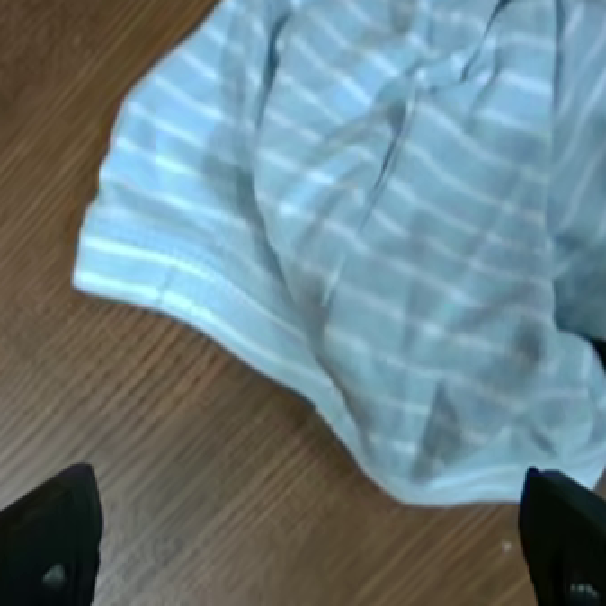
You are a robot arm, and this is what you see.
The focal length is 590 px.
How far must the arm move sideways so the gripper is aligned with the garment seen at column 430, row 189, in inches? right by 1.1
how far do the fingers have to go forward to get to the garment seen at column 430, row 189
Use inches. 3.1
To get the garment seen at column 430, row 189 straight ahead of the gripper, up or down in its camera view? up
